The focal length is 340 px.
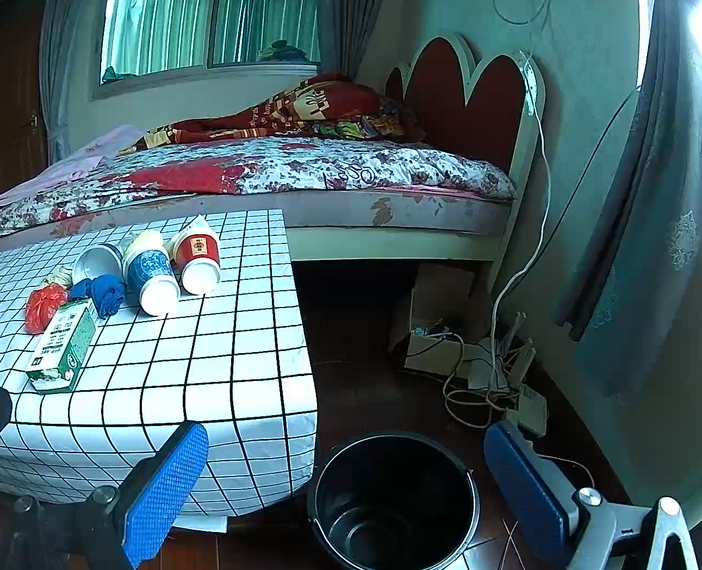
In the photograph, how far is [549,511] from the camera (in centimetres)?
5.6

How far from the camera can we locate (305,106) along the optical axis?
4.667 feet

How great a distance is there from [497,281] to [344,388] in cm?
64.1

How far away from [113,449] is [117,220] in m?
0.646

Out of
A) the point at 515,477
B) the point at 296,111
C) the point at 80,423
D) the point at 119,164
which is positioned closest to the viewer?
the point at 515,477

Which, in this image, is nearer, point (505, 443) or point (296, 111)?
point (505, 443)

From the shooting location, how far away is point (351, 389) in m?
0.858

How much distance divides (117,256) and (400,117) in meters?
1.460

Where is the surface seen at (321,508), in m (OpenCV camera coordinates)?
(-0.042, 0.313, 0.394)

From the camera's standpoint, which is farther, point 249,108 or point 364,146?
point 249,108

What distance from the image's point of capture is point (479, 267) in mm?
1082

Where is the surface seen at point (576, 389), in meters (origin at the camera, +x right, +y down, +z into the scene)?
(0.628, 0.266, 0.738)

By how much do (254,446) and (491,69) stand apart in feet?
4.238

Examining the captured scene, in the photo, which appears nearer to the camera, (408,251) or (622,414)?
(622,414)

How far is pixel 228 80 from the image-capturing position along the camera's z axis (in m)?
1.755

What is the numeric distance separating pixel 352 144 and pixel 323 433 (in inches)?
42.13

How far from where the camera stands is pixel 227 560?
433 mm

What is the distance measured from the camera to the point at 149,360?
0.300 m

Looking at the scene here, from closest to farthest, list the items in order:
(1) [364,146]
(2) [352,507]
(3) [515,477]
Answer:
(3) [515,477], (2) [352,507], (1) [364,146]

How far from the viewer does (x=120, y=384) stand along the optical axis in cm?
26.6

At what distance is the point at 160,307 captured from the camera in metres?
0.362

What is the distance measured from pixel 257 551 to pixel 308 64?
2.448 meters

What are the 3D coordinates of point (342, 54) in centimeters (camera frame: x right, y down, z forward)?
(-4.7, -148.6, 177.0)
